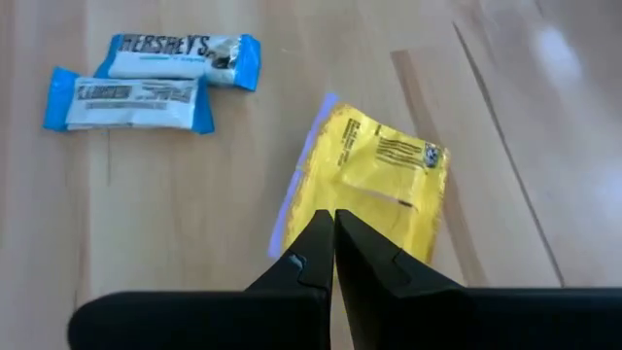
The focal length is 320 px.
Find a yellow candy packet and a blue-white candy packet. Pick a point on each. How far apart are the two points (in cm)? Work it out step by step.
Yellow candy packet: at (370, 170), depth ≈ 14.5 cm
Blue-white candy packet: at (148, 56), depth ≈ 17.5 cm
Offset across the image ≈ 13.4 cm
Depth offset = 17.5 − 14.5 = 3.0 cm
Straight-line distance = √(offset across the image² + depth offset²) = √(13.4² + 3.0²) = 13.7 cm
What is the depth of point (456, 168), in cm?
16.6
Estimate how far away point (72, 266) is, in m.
0.156
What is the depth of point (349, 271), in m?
0.085
